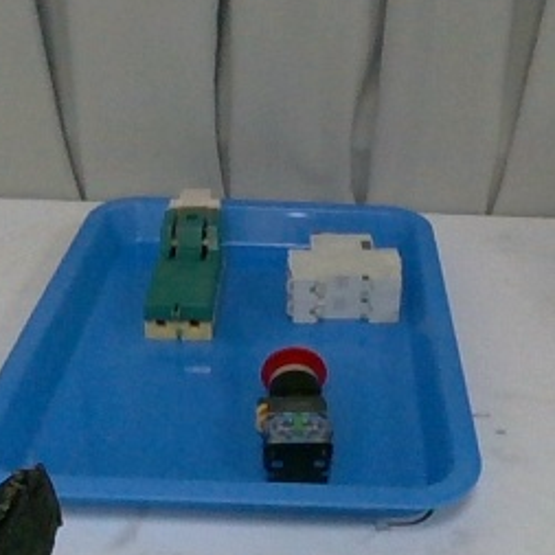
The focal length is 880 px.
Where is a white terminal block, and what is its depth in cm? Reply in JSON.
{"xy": [341, 284], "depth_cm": 58.2}
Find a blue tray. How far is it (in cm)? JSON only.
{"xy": [123, 415], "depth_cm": 50.6}
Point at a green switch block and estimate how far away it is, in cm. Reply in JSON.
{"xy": [183, 284], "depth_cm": 57.6}
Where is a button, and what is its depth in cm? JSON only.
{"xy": [292, 415], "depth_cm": 46.2}
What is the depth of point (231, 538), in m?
0.431
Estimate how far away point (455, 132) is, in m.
0.698
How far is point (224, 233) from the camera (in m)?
0.677
